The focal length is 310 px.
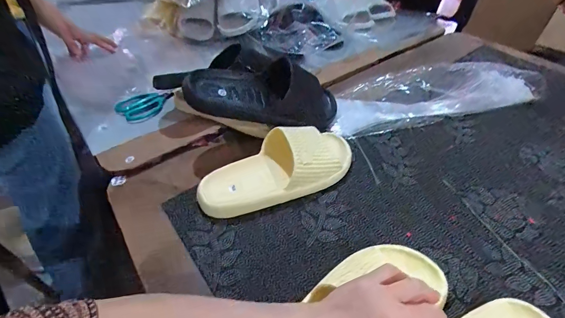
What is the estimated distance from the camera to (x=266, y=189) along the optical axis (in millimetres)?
444

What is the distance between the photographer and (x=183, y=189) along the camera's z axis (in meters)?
0.477

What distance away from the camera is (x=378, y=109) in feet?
1.988

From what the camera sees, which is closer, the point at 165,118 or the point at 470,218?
the point at 470,218

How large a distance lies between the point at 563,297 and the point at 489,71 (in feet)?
1.519

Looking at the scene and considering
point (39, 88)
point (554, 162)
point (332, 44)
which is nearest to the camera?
point (554, 162)

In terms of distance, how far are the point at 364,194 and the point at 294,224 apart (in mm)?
116

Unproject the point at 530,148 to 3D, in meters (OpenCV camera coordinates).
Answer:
(0.423, -0.018, 0.535)

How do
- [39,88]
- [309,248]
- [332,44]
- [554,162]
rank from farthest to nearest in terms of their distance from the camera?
1. [332,44]
2. [39,88]
3. [554,162]
4. [309,248]

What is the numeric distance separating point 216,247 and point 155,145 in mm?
241

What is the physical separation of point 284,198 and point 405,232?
16.9cm

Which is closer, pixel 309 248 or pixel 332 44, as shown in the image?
pixel 309 248

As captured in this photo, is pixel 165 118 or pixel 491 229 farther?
pixel 165 118

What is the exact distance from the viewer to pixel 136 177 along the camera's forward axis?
0.497 m

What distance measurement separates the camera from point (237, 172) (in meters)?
0.471

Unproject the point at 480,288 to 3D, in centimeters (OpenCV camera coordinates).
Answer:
(23.1, 15.1, 36.6)

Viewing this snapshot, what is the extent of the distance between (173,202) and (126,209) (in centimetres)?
6.3

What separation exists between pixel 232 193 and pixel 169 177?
0.399 feet

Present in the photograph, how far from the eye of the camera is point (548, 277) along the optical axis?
1.242 feet

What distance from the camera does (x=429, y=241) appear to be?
0.410m

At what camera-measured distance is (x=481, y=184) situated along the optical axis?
47.5 cm

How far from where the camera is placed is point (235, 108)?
0.511 meters

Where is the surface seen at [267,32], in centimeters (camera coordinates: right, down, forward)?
(-3.6, -30.7, 76.0)
